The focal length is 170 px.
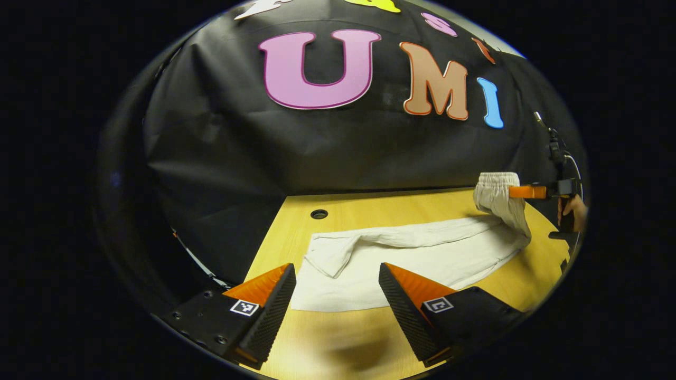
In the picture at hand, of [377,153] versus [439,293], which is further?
[377,153]

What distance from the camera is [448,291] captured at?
76 mm

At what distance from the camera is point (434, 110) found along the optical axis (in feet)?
1.36

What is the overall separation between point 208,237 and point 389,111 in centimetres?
83.1

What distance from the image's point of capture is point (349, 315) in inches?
7.79

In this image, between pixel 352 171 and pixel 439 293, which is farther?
pixel 352 171

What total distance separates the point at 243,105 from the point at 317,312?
549 millimetres

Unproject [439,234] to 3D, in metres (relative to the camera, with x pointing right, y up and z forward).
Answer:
(0.256, -0.118, 0.360)

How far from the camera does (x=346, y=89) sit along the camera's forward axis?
35.4 cm

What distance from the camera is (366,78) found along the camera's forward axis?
0.34 m

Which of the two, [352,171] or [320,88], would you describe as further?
[352,171]

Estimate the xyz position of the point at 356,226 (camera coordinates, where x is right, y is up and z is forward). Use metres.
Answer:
(0.050, -0.102, 0.444)

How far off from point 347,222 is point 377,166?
0.23 meters

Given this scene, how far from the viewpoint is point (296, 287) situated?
0.26 m

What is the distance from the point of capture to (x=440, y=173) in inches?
22.23

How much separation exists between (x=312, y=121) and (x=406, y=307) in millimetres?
452

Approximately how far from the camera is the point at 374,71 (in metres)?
0.33

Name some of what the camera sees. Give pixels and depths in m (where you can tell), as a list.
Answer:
- waist [495,182]
- counter [401,203]: 0.551 m
